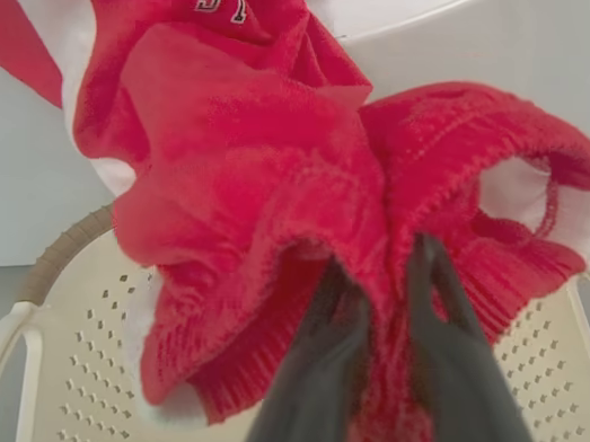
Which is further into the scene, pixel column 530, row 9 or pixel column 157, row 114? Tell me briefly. Pixel column 530, row 9, I'd say.
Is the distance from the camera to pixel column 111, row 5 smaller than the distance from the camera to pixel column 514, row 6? yep
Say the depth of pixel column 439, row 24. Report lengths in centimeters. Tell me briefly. Close to 21.5 cm.
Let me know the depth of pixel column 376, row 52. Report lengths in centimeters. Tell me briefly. Roughly 22.8 cm from the viewpoint.
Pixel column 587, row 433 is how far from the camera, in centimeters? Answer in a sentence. The depth is 25.0 cm.
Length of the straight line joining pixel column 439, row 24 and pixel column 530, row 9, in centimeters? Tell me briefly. Looks like 3.9 cm.
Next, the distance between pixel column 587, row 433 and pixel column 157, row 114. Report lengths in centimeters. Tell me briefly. Roughly 23.9 cm.
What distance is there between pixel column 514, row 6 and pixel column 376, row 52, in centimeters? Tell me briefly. Roughly 6.1 cm in a straight line.
